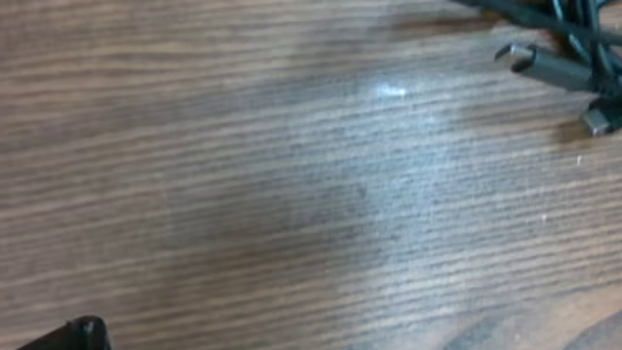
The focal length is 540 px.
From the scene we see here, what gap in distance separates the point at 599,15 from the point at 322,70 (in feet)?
0.342

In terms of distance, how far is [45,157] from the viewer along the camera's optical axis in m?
0.185

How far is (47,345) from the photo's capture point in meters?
0.084

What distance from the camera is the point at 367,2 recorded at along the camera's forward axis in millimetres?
187

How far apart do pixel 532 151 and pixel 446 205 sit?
1.44 inches

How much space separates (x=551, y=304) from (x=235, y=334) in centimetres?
10.6

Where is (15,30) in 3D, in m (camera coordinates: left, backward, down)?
(0.097, -0.190, -0.048)

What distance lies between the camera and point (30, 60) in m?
0.189

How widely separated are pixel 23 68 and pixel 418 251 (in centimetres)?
14.4

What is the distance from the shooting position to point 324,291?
0.583 feet

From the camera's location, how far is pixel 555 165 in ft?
0.587

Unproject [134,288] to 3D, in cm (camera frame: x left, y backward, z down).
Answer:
(5.5, -18.0, 3.6)

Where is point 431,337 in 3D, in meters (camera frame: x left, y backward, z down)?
(-0.040, -0.175, 0.054)

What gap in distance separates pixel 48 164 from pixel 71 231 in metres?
0.023

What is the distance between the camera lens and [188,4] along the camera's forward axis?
0.620ft

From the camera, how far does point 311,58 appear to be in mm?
186

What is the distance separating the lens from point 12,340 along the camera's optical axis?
0.180m

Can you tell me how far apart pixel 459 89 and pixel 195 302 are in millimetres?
113
